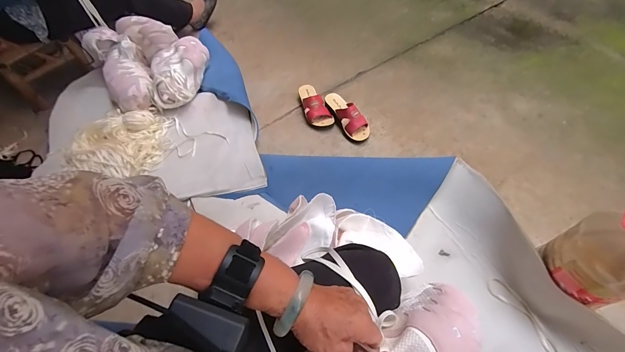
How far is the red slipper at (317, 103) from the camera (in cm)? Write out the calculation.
Edge pixels: (301, 85), (325, 127)
Physical size parallel to the image plane: about 17.8 cm
Size in pixels = sqrt((325 - 301)^2 + (127 - 85)^2) = 48 px
Focal length: about 300 px
Distance from the camera = focal length * physical size / size in pixels = 300 * 17.8 / 48 = 111.2 cm
